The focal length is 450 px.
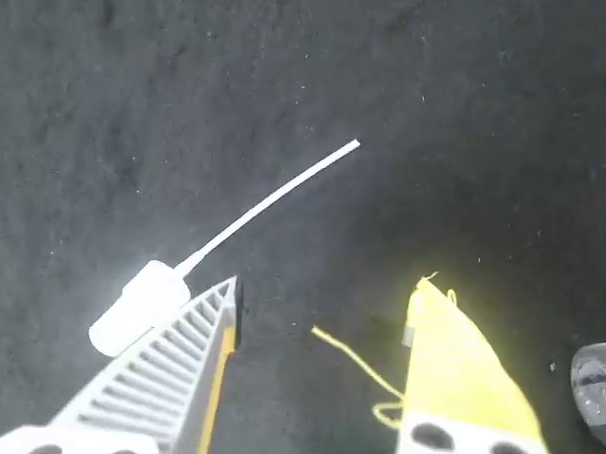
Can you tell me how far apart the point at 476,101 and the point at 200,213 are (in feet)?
0.425

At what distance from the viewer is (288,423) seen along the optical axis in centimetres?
20.9

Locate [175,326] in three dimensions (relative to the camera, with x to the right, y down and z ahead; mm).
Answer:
(-30, 24, 107)

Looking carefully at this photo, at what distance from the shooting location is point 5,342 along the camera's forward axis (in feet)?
0.677

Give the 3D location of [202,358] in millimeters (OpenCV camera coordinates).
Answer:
(-22, 29, 98)

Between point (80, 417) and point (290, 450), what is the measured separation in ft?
0.500

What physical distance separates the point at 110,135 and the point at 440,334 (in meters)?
0.163

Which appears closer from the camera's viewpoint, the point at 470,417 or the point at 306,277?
the point at 470,417

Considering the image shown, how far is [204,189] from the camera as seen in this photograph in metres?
0.201

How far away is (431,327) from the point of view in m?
0.110

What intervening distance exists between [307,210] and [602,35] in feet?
0.477

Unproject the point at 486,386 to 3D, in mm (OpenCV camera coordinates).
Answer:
(35, 31, 89)

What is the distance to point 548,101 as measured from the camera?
7.80 inches

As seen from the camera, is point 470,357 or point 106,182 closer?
point 470,357

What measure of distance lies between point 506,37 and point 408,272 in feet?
0.355

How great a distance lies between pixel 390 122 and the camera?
19.9cm

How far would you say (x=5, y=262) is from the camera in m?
0.204

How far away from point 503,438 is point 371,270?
131 mm

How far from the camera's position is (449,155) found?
200 mm

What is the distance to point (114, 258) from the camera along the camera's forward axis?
8.01 inches
